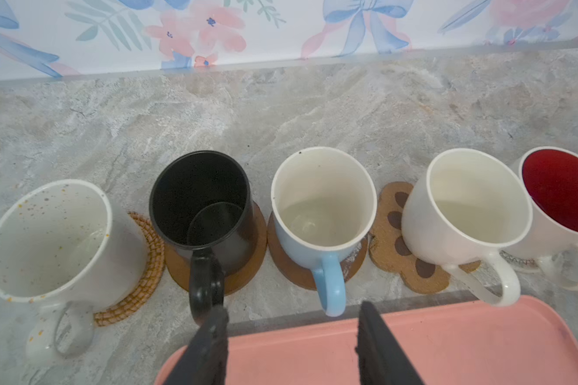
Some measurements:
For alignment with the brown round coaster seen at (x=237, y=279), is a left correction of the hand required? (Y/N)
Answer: Y
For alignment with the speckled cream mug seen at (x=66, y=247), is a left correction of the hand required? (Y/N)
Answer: Y
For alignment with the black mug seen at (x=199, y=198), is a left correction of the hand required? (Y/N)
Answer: Y
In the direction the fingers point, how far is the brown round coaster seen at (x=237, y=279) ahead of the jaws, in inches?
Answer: roughly 5.7 in
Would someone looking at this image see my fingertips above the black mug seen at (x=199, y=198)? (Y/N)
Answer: N
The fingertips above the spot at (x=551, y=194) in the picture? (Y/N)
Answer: N
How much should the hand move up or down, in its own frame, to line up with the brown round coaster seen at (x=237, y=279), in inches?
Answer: 6.0 in down
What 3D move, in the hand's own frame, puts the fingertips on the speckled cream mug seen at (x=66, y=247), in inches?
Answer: 8.7 in left; 4.8 in down; 6.2 in forward
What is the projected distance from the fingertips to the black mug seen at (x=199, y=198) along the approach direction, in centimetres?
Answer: roughly 18.3 cm
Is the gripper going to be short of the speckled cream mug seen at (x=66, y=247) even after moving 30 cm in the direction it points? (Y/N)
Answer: N
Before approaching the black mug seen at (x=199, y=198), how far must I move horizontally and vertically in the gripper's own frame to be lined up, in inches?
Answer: 3.5 in left; 3.4 in down
